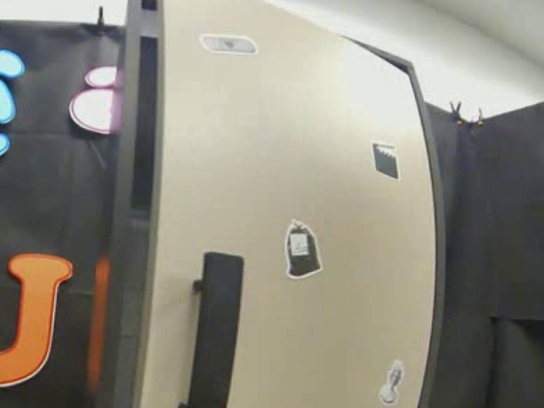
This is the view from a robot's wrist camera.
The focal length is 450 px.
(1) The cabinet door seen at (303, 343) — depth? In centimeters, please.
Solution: 36.3 cm
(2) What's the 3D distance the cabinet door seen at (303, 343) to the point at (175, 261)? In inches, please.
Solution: 5.5 in
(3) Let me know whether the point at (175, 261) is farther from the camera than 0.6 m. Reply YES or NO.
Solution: NO
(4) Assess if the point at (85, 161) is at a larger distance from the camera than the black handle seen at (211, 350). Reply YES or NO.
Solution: YES
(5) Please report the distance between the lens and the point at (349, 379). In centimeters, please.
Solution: 38.8 cm
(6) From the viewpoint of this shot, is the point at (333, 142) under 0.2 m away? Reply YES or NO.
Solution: NO
